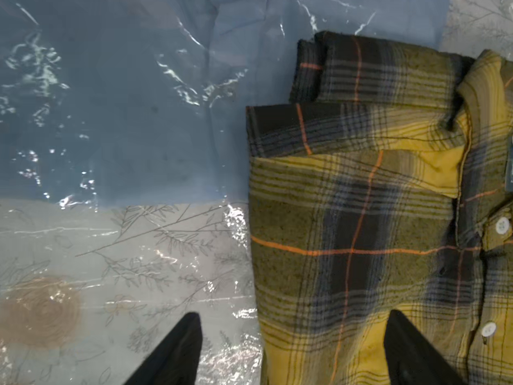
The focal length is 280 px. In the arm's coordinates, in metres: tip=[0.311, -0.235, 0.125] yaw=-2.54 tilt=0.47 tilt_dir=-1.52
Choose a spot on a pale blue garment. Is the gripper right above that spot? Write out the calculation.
Pale blue garment: pixel (111, 37)
Going straight down, the gripper lands at: (265, 267)
Error right in the image ~ -0.083 m
Error up in the image ~ 0.120 m
Image right, in the arm's axes = (cos(yaw), sin(yaw)) = (cos(-2.54), sin(-2.54)) = (-0.824, -0.566)
Image up, in the arm's axes = (-sin(yaw), cos(yaw)) = (0.566, -0.824)
Move = error right * image right + error up * image up = -0.083 * (-0.824, -0.566) + 0.120 * (0.566, -0.824) = (0.136, -0.052) m
Target = tip + move = (0.311, -0.235) + (0.136, -0.052) = (0.447, -0.287) m
Distance to move = sqrt(0.136**2 + (-0.052)**2) = 0.146 m
Lined up (within 0.02 m)? 0.146 >= 0.02, so no
